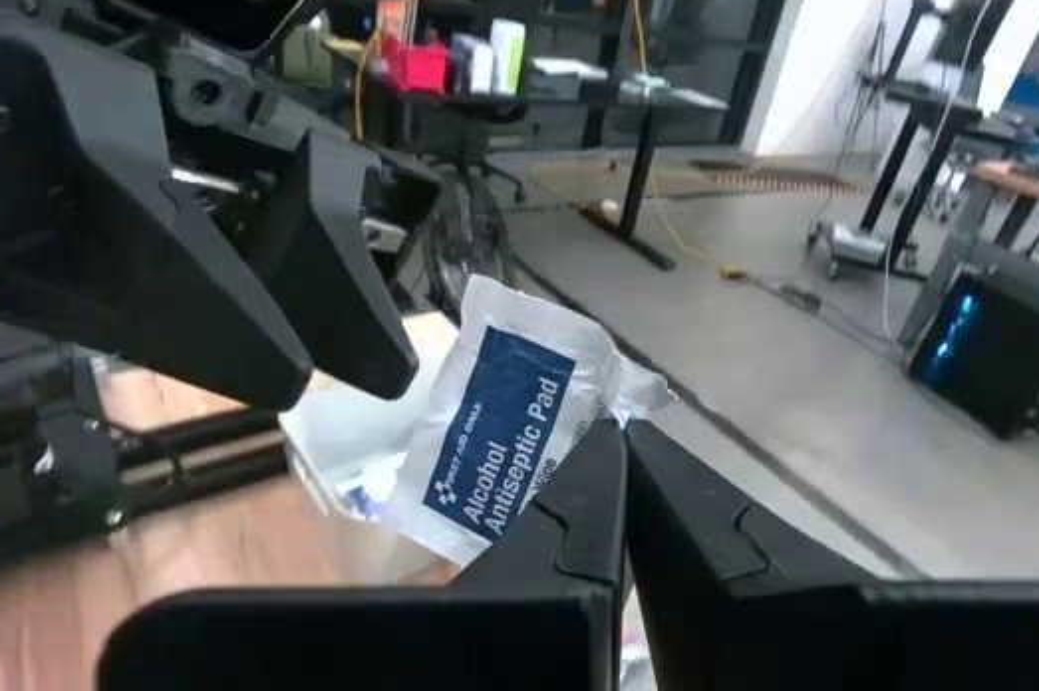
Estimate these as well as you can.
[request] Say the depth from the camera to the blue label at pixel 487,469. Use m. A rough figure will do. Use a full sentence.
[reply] From the lens, the blue label at pixel 487,469 is about 0.12 meters away.
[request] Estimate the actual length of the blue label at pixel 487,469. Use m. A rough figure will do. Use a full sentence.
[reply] The real-world length of the blue label at pixel 487,469 comes to approximately 0.04 meters.
